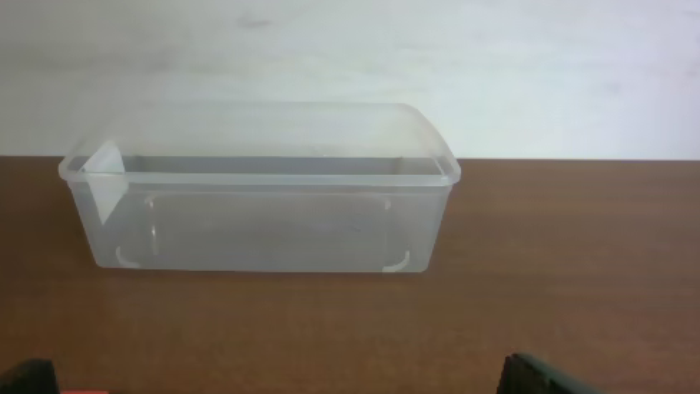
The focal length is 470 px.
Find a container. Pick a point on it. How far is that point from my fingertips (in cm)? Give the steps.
Where the fingertips would meet: pixel (277, 380), depth: about 9.5 cm
Container: pixel (278, 186), depth: about 35.3 cm
Ahead = object depth - fingertip depth = 35.3 - 9.5 = 25.8 cm
Right of the fingertips: about -0.2 cm
Down from the fingertips: about -5.6 cm
Distance = sqrt(ahead^2 + right^2 + down^2) = sqrt(25.8^2 + (-0.2)^2 + (-5.6)^2) = 26.4 cm
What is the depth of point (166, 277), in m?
0.406
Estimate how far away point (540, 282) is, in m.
0.399
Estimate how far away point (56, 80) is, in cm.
58.8
